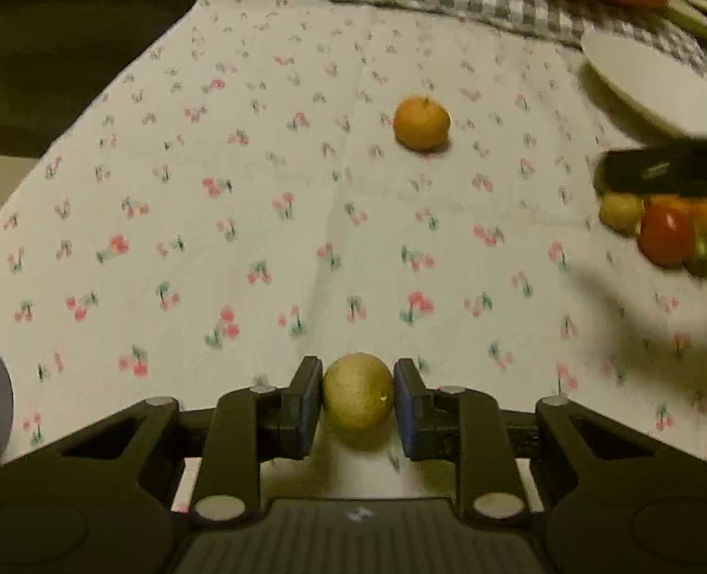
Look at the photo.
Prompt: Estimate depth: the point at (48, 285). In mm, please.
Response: 197 millimeters.

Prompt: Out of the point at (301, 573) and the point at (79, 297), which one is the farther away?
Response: The point at (79, 297).

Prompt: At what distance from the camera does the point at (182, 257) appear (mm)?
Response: 217 millimeters.

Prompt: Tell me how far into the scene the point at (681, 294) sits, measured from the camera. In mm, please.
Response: 236 millimeters.

